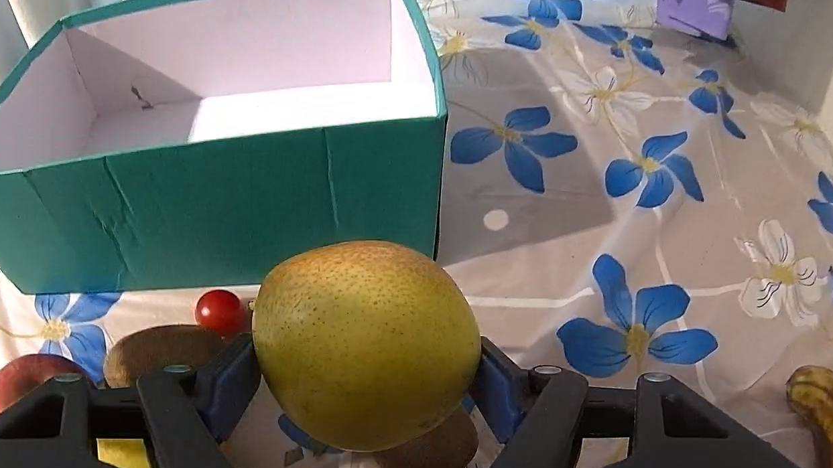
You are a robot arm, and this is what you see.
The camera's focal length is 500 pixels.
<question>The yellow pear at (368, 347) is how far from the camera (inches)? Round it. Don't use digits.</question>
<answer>four inches</answer>
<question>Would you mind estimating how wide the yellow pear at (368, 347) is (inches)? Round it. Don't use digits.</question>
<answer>two inches</answer>
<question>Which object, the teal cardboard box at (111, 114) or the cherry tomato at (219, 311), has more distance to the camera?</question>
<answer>the teal cardboard box</answer>
